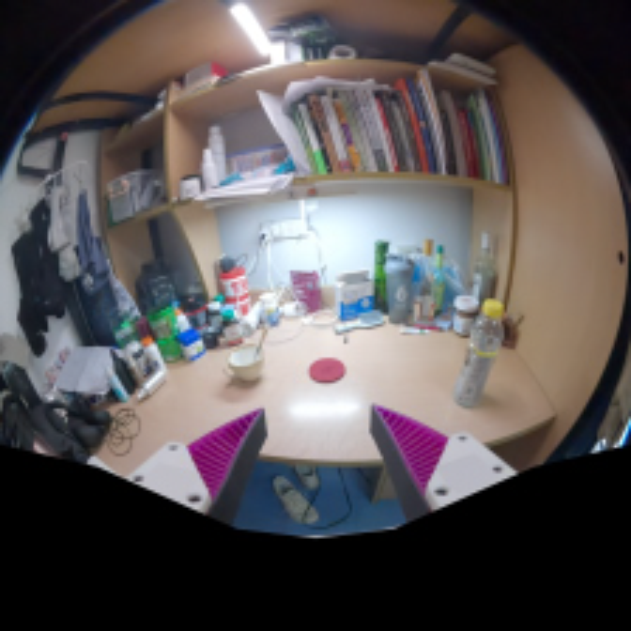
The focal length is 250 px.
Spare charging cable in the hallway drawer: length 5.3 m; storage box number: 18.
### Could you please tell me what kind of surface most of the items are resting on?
A light wooden desk

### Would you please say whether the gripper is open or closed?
The gripper is open.

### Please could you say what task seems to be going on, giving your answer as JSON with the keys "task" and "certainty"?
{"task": "possibly moving the light-coloured cup onto the round red coaster", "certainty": "low"}

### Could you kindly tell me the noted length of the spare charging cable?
5.3 m

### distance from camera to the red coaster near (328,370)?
~61.0 cm

